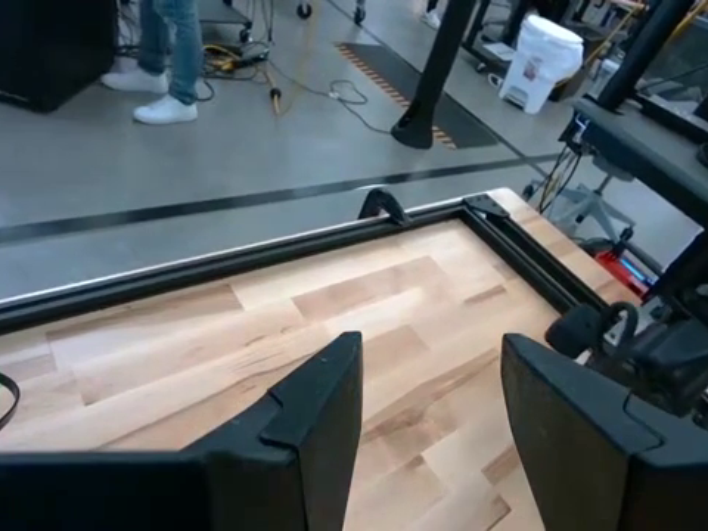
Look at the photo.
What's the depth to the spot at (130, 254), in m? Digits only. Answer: 1.669
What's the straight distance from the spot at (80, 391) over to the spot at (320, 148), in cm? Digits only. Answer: 223.0
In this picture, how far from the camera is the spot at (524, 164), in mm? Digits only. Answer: 3074
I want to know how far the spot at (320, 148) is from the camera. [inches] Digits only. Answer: 99.4
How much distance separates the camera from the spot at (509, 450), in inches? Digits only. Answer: 18.6
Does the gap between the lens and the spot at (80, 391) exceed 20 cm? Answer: yes
